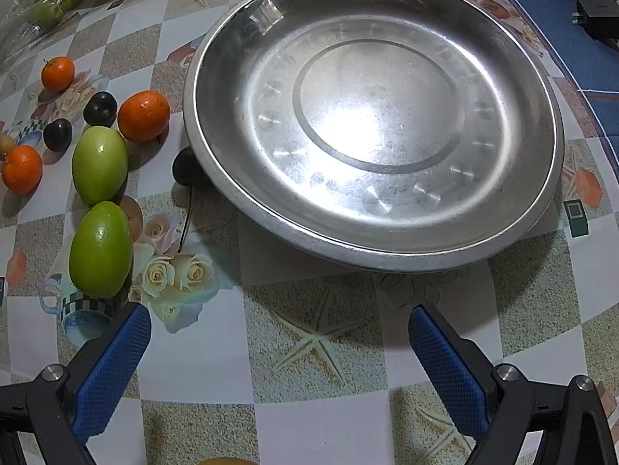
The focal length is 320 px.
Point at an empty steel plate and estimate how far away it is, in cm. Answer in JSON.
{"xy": [375, 243], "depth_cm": 13.7}
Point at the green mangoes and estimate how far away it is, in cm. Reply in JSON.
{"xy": [101, 249], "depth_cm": 14.9}
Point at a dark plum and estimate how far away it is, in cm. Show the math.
Position in the image: (186, 169)
Edges: (177, 154), (195, 187)
Size in the image = √((195 - 177)² + (187 - 154)²) = 38 px
Actual size ≈ 2.2 cm
Distance = focal length × actual size / size in the image = 320 × 2.2 / 38 = 18.5 cm
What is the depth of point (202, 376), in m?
0.148
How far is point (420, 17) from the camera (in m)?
0.200
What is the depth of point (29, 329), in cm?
17.0
